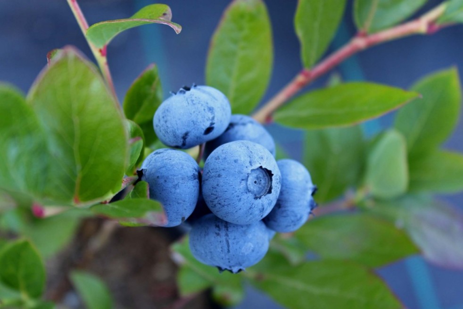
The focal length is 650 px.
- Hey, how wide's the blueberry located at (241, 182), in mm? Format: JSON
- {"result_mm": 15}
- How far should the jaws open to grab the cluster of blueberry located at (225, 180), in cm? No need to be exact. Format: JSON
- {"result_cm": 3}
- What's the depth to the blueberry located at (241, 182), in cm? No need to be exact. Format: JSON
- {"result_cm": 11}
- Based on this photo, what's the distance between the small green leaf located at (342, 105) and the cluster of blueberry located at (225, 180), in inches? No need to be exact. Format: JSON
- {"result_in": 2}
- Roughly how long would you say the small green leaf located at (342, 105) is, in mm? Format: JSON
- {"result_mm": 36}
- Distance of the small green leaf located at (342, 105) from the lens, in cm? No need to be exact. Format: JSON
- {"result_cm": 16}
